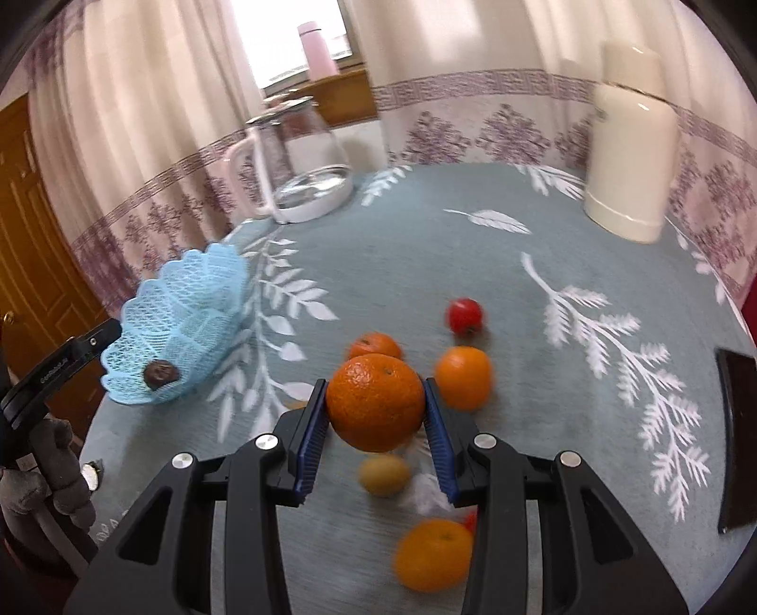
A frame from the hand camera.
> In a camera coordinate system whose z axis points into the scene, would the red tomato at <463, 312> sit at a higher z than the yellowish fruit at <382, 475>?
Yes.
> When a scanner sweeps this picture from top to bottom, does it reach the yellowish fruit at <382, 475> earlier than the red tomato at <463, 312>?
No.
> Would a camera move just long enough to touch the red tomato at <463, 312> be too short to touch the big orange at <374, 396>?
No.
> Rejecting the object shown lower in the frame, which of the red tomato at <463, 312> or the yellowish fruit at <382, 475> would be chosen?
The red tomato.
